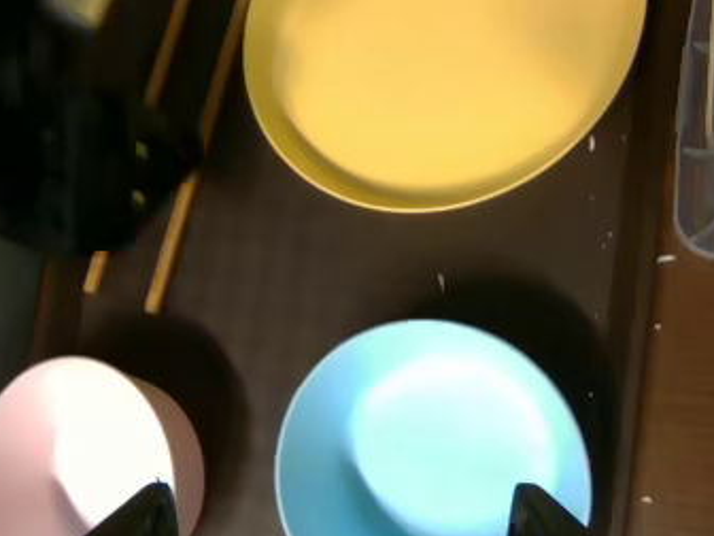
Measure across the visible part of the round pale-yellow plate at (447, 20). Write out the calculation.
Actual span ~ 17.9 cm
Edge pixels: (245, 61), (630, 61)
Apparent span = 630 - 245 = 385 px
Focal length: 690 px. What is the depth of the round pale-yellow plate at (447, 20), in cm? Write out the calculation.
Depth = focal length * actual span / apparent span = 690 * 17.9 / 385 = 32.1 cm
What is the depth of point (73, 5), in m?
0.25
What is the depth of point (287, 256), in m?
0.34
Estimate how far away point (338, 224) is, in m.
0.34
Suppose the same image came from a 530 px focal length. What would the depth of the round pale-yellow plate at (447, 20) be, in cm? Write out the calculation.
Depth = focal length * actual span / apparent span = 530 * 17.9 / 385 = 24.6 cm
